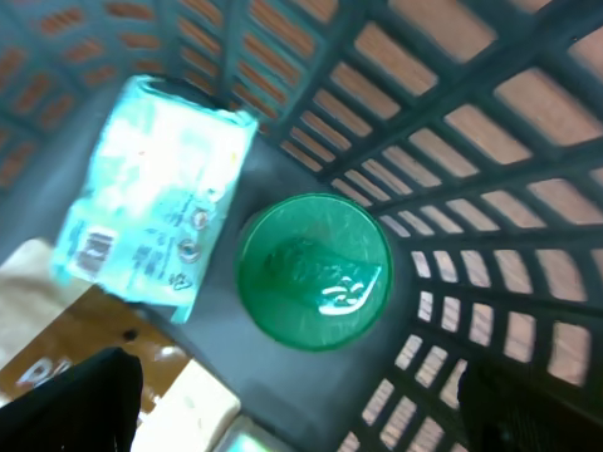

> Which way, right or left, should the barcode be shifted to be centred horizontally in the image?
right
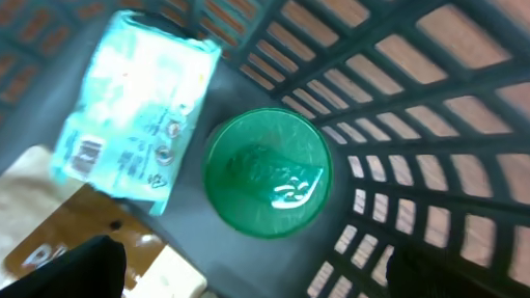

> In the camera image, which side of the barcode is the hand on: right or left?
right
